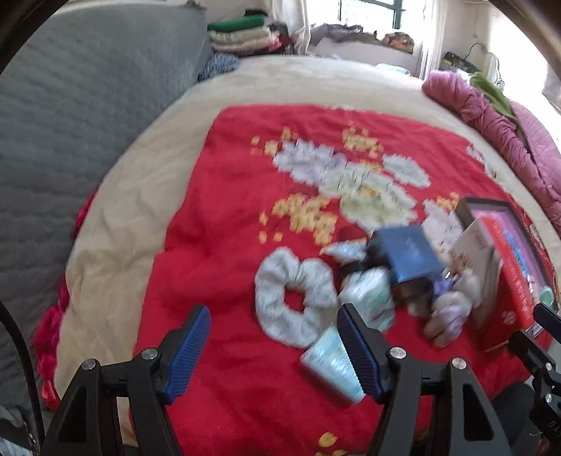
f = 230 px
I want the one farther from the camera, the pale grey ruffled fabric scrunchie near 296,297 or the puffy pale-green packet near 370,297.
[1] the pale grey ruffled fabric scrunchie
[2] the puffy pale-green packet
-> [1]
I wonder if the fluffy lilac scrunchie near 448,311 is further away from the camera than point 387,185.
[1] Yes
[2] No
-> [2]
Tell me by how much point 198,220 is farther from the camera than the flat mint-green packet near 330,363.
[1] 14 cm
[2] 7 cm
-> [1]
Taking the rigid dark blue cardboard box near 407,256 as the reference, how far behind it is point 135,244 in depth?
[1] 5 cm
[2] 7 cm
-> [2]
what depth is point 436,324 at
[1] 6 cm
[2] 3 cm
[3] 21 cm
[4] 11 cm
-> [3]
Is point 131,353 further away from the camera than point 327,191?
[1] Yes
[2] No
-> [2]
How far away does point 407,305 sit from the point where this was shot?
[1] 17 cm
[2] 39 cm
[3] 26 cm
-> [3]
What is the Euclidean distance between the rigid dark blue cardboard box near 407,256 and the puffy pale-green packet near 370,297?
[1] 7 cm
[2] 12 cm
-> [1]
